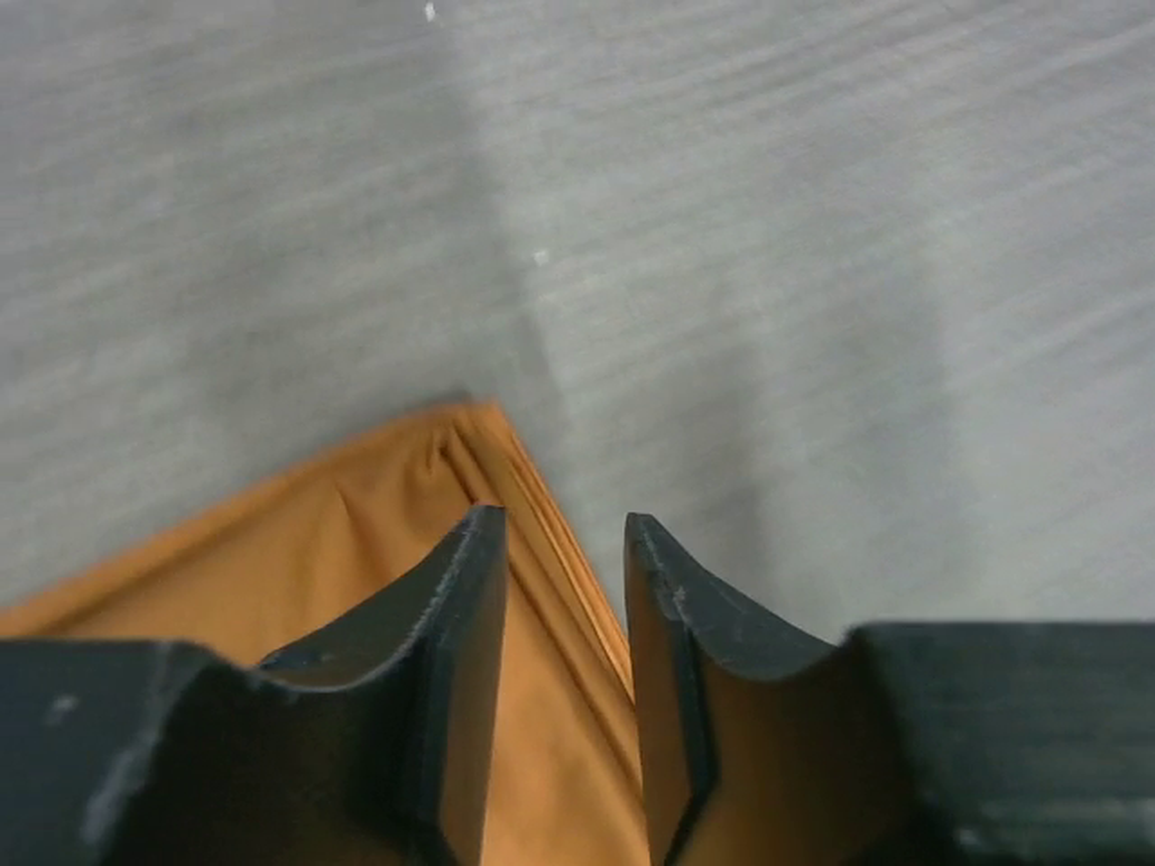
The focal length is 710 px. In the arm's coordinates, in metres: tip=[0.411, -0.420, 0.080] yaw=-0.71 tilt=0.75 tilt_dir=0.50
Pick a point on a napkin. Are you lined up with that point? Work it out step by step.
Napkin: pixel (360, 543)
Where the gripper would land if lowered vertically: (504, 469)
Gap right in the image ≈ -0.040 m
Gap up in the image ≈ -0.019 m
Image right, in the arm's axes = (cos(yaw), sin(yaw)) = (cos(-0.71), sin(-0.71)) = (0.758, -0.652)
Image up, in the arm's axes = (-sin(yaw), cos(yaw)) = (0.652, 0.758)
Move = gap right · image right + gap up · image up = -0.040 · (0.758, -0.652) + (-0.019) · (0.652, 0.758) = (-0.043, 0.012) m
Target = tip + move = (0.411, -0.420) + (-0.043, 0.012) = (0.368, -0.408) m
Distance to move = √((-0.043)² + 0.012²) = 0.045 m
Lined up (within 0.02 m)? 0.045 ≥ 0.02, so no
